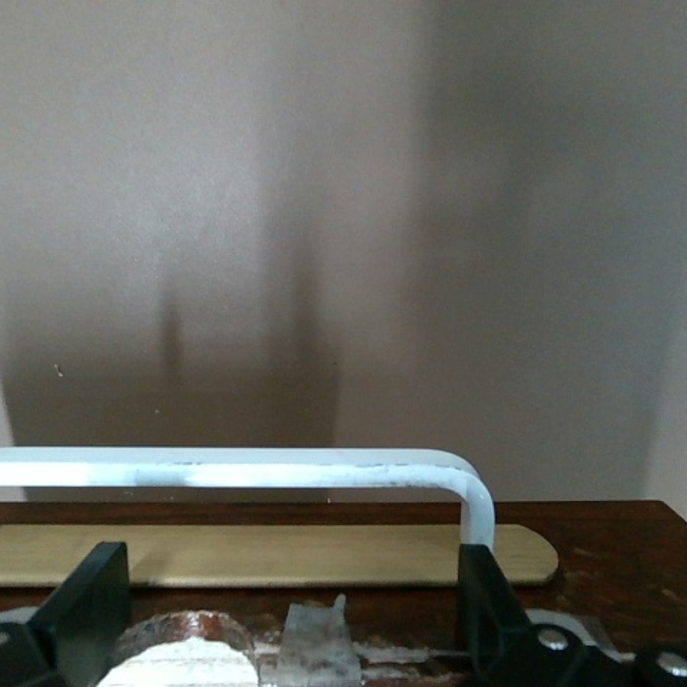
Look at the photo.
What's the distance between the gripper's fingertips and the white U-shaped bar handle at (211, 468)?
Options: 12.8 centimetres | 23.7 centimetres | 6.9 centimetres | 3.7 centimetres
3.7 centimetres
